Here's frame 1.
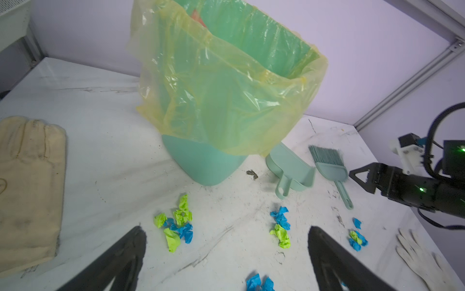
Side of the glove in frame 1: left.
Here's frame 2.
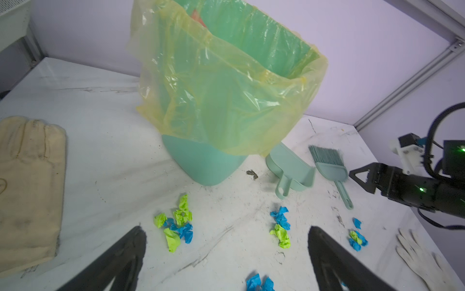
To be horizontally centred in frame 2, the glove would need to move right.
